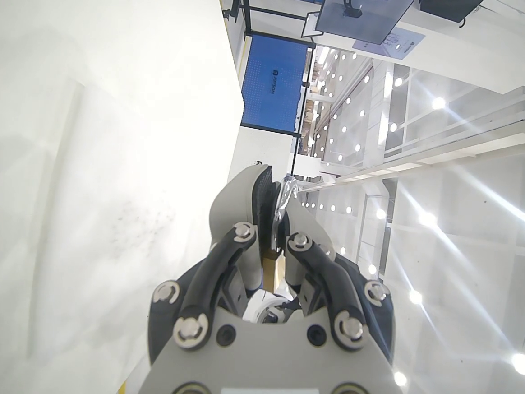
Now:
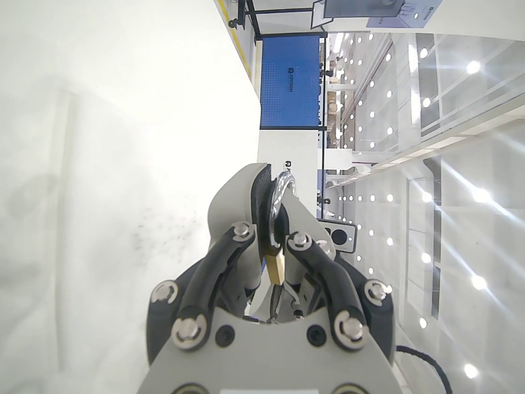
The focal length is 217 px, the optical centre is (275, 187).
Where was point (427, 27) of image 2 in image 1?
[406, 60]
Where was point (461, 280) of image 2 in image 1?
[400, 293]
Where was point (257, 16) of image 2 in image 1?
[251, 11]
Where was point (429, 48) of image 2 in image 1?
[404, 78]
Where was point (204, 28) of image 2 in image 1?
[206, 28]
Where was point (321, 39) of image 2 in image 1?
[309, 49]
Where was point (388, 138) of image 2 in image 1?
[355, 154]
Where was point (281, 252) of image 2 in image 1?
moved
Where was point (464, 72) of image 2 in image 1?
[429, 106]
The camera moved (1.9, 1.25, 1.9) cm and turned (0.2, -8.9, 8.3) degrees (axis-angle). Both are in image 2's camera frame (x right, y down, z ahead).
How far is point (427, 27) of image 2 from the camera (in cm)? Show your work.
Match in image 1: (406, 60)
Lens distortion: too large to triangulate
Depth ≈ 307.5 cm
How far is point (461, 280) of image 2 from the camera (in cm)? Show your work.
Match in image 1: (400, 293)
Lens distortion: too large to triangulate
Depth ≈ 367.4 cm
